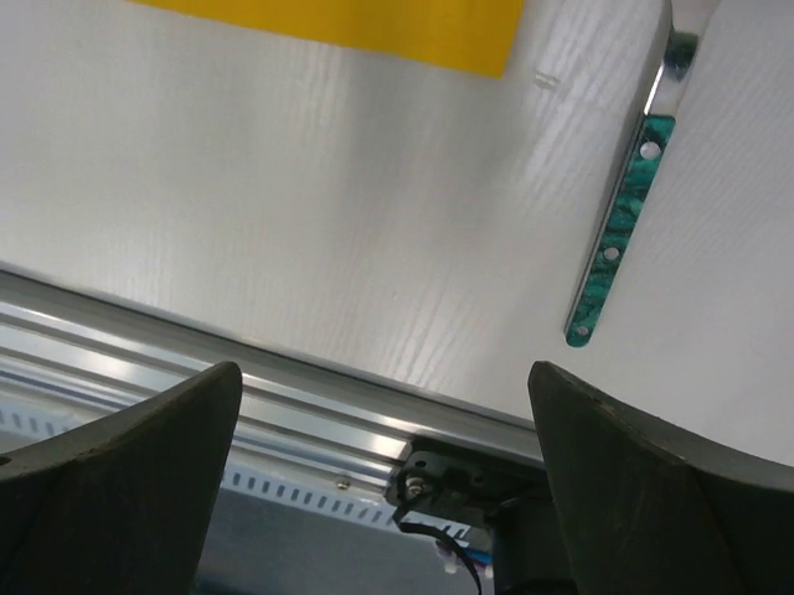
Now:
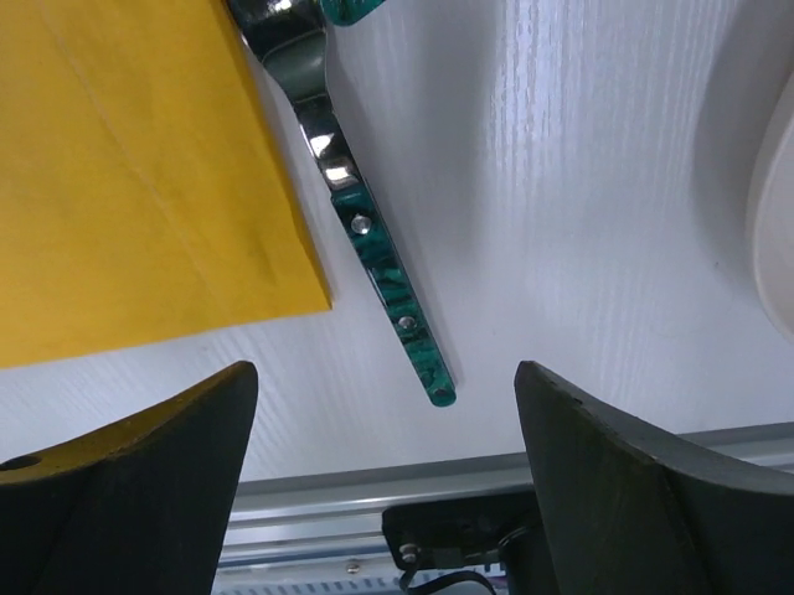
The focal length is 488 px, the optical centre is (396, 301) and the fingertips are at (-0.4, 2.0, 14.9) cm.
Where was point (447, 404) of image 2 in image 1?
[578, 346]
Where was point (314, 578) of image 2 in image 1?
[302, 482]
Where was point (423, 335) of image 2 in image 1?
[612, 271]
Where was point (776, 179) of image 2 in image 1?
out of view
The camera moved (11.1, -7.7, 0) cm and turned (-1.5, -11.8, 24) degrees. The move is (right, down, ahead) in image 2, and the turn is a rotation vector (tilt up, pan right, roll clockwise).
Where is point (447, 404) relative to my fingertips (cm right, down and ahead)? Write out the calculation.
Same point in image 1: (578, 346)
Lens distortion: small
With the camera's turn undone = (578, 346) rotated by (1.5, 11.8, -24) degrees = (701, 229)
Parallax in x = 701 - 447 = 254 px
Pixels from centre = 701 - 396 = 305 px
Depth = (focal length * move right - pixels from centre * move ahead) / parallax = (488 * 11.1 - 305 * 0) / 254 = (5416.8 - 0) / 254 = 5416.8 / 254 = 21.3 cm
Right of the camera = (x - centre x) * depth / focal length = (447 - 396) * 21.3 / 488 = 2.2 cm
Down from the camera = (y - centre y) * depth / focal length = (404 - 301) * 21.3 / 488 = 4.5 cm
Offset = (right, down, depth) - fingertips = (2.2, 4.5, 21.3) - (-0.4, 2.0, 14.9) = (2.6, 2.5, 6.4) cm
Between the fingers? no
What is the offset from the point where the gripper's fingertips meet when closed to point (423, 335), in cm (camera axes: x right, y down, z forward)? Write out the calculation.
Same point in image 1: (612, 271)
Lens distortion: small
With the camera's turn undone = (612, 271) rotated by (1.5, 11.8, -24) degrees = (705, 136)
Parallax in x = 705 - 423 = 282 px
Pixels from centre = 705 - 396 = 309 px
Depth = (focal length * move right - pixels from centre * move ahead) / parallax = (488 * 11.1 - 309 * 0) / 282 = (5416.8 - 0) / 282 = 5416.8 / 282 = 19.2 cm
Right of the camera = (x - centre x) * depth / focal length = (423 - 396) * 19.2 / 488 = 1.1 cm
Down from the camera = (y - centre y) * depth / focal length = (335 - 301) * 19.2 / 488 = 1.3 cm
Offset = (right, down, depth) - fingertips = (1.1, 1.3, 19.2) - (-0.4, 2.0, 14.9) = (1.5, -0.7, 4.3) cm
Between the fingers? no
